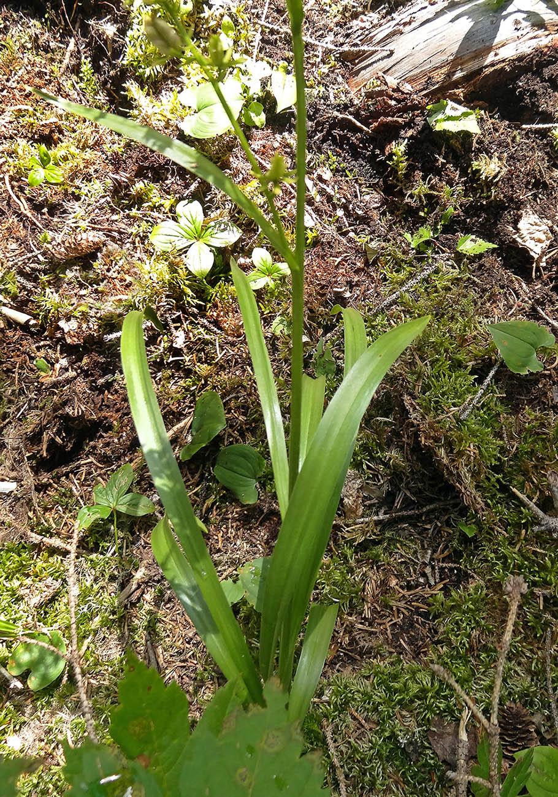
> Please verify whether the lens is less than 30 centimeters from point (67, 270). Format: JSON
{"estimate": false}
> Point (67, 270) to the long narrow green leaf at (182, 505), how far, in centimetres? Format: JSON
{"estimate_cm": 33.8}
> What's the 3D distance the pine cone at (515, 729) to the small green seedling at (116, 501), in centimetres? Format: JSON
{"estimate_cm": 36.2}
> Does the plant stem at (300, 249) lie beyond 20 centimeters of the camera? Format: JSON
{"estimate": true}
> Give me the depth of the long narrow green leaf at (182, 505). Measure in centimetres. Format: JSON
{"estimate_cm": 39.5}
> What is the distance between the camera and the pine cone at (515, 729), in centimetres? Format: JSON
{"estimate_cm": 38.2}
